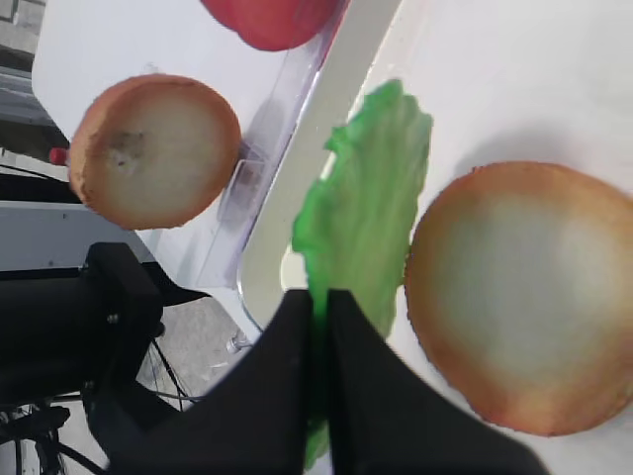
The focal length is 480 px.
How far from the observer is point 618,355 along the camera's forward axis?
0.159 m

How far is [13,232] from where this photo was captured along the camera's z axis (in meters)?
0.823

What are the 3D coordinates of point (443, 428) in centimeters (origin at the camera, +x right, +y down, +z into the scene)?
(1.6, 2.7, 6.3)

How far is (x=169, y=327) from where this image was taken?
2.047 metres

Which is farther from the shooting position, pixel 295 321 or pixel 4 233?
pixel 4 233

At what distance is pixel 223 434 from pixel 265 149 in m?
0.252

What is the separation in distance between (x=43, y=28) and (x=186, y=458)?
0.643 metres

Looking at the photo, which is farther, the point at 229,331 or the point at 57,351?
the point at 229,331

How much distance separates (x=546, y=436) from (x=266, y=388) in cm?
15.8

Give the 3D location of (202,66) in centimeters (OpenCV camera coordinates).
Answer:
(-8.5, -11.3, 35.1)

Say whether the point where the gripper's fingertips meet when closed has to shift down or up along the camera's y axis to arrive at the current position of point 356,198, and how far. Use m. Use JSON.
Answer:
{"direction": "up", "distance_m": 0.031}

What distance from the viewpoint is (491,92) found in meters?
0.205

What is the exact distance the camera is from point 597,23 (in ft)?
0.588

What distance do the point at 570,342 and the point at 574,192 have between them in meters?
0.052

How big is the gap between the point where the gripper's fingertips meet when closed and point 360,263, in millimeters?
23

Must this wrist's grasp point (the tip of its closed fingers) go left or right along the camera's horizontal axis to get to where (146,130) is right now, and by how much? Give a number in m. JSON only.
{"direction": "left", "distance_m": 0.091}

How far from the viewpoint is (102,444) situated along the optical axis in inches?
16.81

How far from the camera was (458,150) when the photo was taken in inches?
8.45

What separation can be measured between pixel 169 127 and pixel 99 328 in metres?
0.223

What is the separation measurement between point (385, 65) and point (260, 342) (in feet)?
0.614

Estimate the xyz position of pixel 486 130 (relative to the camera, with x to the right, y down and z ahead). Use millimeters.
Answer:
(71, -39, 206)

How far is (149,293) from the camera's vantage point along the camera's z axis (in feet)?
1.339

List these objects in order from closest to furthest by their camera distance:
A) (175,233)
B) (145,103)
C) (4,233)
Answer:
(145,103) < (175,233) < (4,233)

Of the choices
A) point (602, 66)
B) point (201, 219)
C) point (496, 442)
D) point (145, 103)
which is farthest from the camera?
point (201, 219)

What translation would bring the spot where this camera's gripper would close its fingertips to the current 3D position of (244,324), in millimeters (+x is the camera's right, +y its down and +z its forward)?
(-48, 40, 189)

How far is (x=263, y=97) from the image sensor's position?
1.001 feet

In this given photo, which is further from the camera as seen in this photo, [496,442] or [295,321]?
[295,321]
